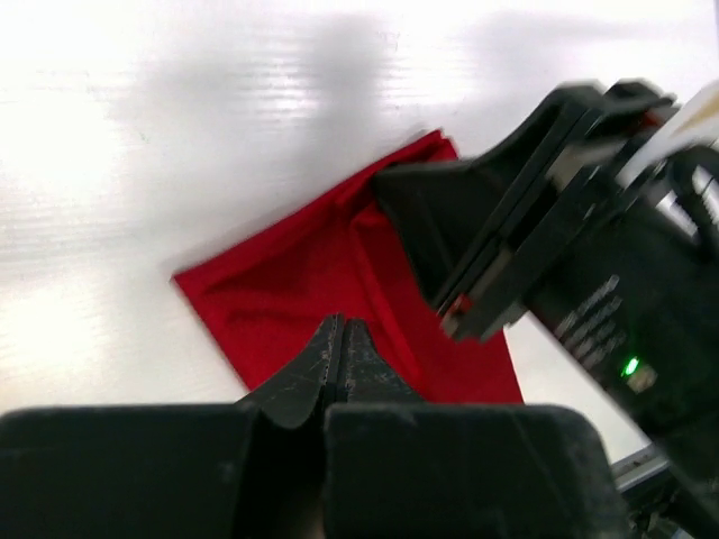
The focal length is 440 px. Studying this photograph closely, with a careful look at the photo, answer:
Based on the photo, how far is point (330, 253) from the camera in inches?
9.36

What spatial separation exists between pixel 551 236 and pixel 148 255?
0.557 feet

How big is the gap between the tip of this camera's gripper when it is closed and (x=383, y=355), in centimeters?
12.6

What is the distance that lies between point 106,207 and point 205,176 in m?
0.043

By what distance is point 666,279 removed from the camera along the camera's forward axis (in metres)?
0.124

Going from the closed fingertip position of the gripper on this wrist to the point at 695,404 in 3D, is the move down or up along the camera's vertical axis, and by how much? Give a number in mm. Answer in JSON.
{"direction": "down", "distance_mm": 18}

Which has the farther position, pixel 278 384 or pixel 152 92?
pixel 152 92

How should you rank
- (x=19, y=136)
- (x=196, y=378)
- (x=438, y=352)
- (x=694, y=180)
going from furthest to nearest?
(x=438, y=352) > (x=196, y=378) > (x=19, y=136) > (x=694, y=180)

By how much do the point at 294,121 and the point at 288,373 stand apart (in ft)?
0.491

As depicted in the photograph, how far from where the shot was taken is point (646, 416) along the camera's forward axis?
126 millimetres

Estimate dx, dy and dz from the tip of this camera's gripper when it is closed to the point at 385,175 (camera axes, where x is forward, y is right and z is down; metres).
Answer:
(0.060, 0.017, -0.064)

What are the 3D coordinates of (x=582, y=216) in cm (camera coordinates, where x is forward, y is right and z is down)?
(11.5, 5.8, -1.6)

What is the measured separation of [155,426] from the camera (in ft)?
0.108

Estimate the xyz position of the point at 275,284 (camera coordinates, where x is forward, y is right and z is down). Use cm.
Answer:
(23.1, -4.6, 0.5)

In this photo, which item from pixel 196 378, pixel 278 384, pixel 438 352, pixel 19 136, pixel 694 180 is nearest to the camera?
pixel 278 384

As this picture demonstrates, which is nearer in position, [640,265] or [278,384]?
[278,384]

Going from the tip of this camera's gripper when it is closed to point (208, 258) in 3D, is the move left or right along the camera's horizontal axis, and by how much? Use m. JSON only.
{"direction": "left", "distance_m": 0.069}

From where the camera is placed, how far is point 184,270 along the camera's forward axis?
0.209m

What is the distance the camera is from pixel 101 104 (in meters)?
0.176

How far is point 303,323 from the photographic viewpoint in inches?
9.57

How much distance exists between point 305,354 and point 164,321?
5.27 inches

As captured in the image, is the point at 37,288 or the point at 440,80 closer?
the point at 37,288

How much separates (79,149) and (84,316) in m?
0.073

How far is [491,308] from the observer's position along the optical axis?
0.150 m

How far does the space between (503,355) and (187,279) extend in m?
0.203

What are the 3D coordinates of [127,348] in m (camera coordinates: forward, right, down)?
(0.209, -0.113, 0.035)

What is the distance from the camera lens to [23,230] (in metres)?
0.178
